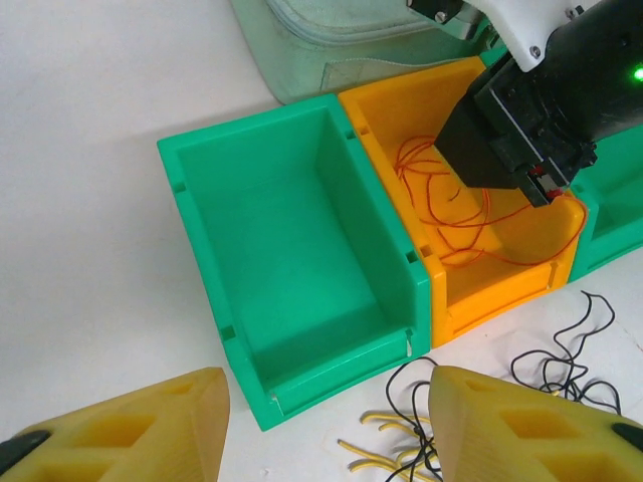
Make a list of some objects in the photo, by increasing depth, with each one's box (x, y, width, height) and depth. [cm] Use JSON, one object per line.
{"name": "yellow string", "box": [396, 449, 42, 18], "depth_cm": 26.6}
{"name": "black string", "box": [385, 356, 58, 126], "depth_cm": 26.8}
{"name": "yellow string", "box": [361, 412, 69, 12], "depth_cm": 27.0}
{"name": "green plastic bin", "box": [158, 95, 272, 335], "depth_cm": 29.5}
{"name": "black string", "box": [510, 291, 112, 124], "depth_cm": 29.9}
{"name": "orange plastic bin", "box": [340, 57, 245, 290], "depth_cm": 30.3}
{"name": "orange string", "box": [394, 136, 194, 131], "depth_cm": 34.5}
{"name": "green plastic bin", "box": [570, 126, 73, 155], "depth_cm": 34.9}

